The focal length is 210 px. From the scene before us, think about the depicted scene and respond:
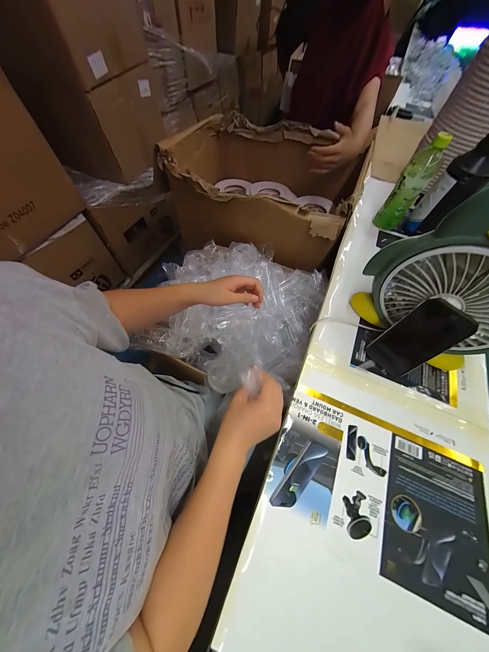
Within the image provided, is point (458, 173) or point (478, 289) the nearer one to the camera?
point (478, 289)

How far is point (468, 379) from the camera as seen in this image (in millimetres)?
414

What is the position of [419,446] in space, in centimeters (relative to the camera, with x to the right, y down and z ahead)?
(29.2, 20.1, 35.5)

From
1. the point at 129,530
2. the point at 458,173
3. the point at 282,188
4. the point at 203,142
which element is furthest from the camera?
the point at 282,188

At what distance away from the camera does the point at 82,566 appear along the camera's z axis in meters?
0.177

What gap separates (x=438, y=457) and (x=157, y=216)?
1.557 meters

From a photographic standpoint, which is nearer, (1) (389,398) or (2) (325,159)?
(1) (389,398)

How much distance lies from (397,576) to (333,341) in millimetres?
338

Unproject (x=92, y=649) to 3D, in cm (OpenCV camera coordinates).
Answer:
(-11.8, 25.3, 16.6)

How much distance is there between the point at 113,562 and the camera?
0.193m

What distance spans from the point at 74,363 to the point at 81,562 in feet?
0.549

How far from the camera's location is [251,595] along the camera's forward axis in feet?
0.891

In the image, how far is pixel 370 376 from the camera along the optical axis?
0.405 m

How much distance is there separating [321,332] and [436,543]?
344 mm

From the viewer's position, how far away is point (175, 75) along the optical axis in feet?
3.729

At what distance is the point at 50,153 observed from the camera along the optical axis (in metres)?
0.729

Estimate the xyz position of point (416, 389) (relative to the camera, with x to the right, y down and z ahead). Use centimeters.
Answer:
(32.3, 11.9, 39.9)

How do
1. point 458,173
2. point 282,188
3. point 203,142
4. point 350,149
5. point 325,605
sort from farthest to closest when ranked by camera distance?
1. point 282,188
2. point 203,142
3. point 350,149
4. point 458,173
5. point 325,605

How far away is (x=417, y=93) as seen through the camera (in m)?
1.009

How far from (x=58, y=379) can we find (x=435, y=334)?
1.635 ft

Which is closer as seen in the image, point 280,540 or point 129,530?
point 129,530

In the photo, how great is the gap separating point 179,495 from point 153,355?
0.306 metres

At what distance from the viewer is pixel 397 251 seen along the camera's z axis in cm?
35.7
